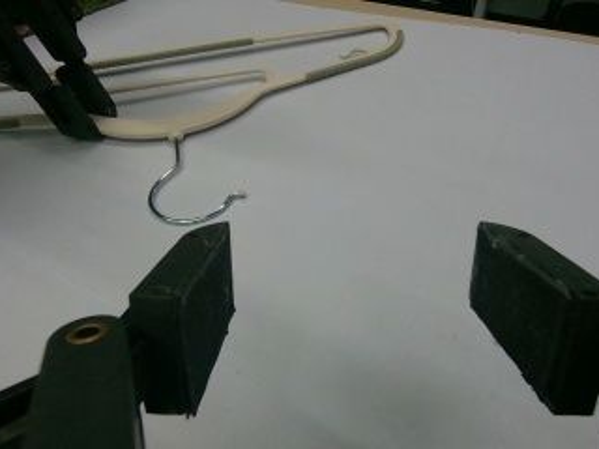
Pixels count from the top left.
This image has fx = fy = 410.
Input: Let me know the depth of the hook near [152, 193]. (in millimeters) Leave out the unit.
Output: 231
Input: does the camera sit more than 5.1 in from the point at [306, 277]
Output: Yes
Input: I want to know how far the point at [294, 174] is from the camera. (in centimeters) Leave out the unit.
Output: 23.7
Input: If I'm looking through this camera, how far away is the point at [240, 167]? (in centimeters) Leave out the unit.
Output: 24.4
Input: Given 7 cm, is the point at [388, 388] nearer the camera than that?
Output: No
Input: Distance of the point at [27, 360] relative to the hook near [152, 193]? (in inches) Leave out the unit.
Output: 3.9
